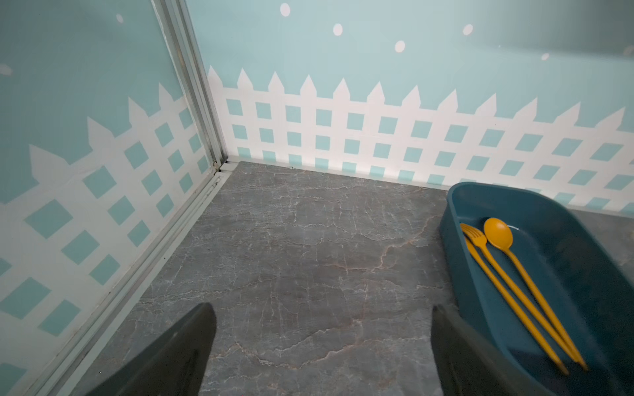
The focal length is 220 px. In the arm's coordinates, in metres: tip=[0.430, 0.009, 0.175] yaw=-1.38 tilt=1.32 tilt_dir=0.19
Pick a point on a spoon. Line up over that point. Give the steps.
Spoon: at (499, 234)
Spot straight below the gripper: below the picture
Gap right in the picture: about 0.272 m
Gap up in the picture: about 0.169 m
Picture right, in the arm's axes = (cos(yaw), sin(yaw)) = (cos(-1.38), sin(-1.38)) = (0.190, -0.982)
Picture up, in the arm's axes = (-sin(yaw), cos(yaw)) = (0.982, 0.190)
Move = gap right * picture right + gap up * picture up = 0.272 * (0.190, -0.982) + 0.169 * (0.982, 0.190) = (0.218, -0.235) m
Goal = tip + move = (0.430, 0.009) + (0.218, -0.235) = (0.648, -0.226) m
Distance to move = sqrt(0.218^2 + (-0.235)^2) = 0.321 m
Lined up before moving (within 0.02 m)? 0.321 >= 0.02, so no
